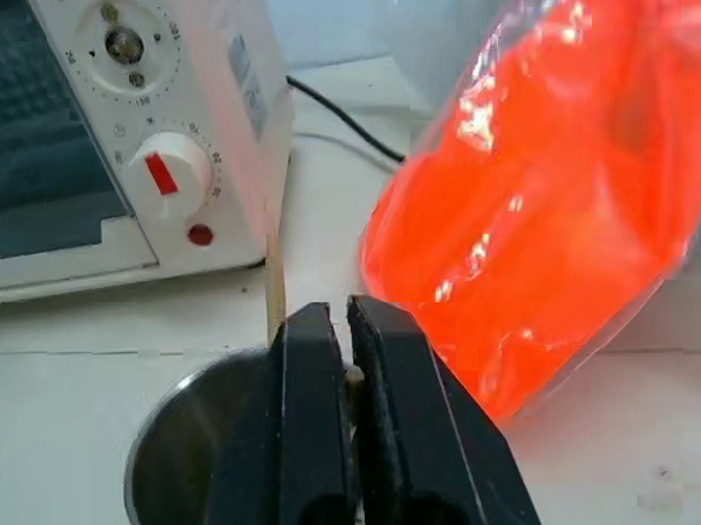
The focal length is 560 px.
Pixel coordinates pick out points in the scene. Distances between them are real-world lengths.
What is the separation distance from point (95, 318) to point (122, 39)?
0.18m

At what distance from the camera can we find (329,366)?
7.4 cm

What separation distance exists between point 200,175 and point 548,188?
0.491 feet

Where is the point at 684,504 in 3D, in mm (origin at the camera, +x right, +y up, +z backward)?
(112, -81, -193)

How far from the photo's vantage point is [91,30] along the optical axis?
23.1cm

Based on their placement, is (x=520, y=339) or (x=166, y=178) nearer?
(x=520, y=339)

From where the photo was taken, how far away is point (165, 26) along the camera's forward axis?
9.02 inches

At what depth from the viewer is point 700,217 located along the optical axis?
0.570 feet

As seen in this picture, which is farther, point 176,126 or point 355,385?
point 176,126

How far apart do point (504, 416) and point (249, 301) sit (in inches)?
6.98

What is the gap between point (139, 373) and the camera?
296 millimetres

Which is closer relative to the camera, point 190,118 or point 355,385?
point 355,385

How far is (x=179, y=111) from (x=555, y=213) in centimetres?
16.4

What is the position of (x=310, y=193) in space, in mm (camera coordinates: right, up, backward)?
(-28, 47, -386)

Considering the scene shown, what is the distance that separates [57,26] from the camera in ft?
0.76

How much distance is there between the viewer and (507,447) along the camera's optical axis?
0.219 ft

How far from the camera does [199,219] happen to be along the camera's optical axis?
10.92 inches

